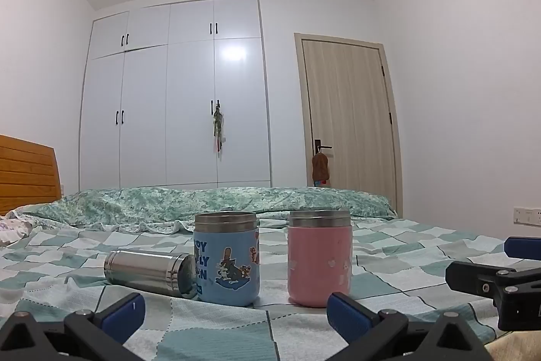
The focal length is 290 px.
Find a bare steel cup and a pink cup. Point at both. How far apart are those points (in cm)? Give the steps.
Bare steel cup: at (148, 272), depth ≈ 39.0 cm
Pink cup: at (319, 259), depth ≈ 32.1 cm
Gap across the image ≈ 22.3 cm
Depth gap = 39.0 - 32.1 = 6.9 cm
Straight-line distance = √(gap across the image² + depth gap²) = √(22.3² + 6.9²) = 23.3 cm
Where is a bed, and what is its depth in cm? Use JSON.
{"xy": [46, 287], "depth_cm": 34.8}
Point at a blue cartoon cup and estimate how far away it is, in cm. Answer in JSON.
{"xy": [227, 260], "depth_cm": 33.3}
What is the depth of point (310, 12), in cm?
222.2
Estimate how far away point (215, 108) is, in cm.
231.1
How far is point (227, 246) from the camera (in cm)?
33.2
